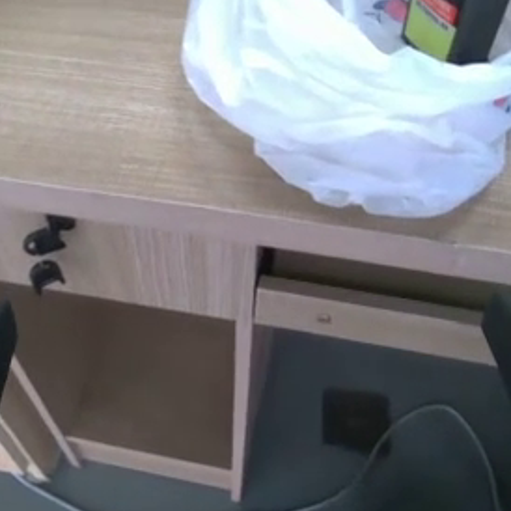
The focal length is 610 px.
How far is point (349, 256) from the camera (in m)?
0.392
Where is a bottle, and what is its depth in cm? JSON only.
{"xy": [454, 21], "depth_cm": 40.4}
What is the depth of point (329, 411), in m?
1.063
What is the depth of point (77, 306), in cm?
88.0
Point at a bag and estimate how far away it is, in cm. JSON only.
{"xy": [379, 125], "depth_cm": 33.2}
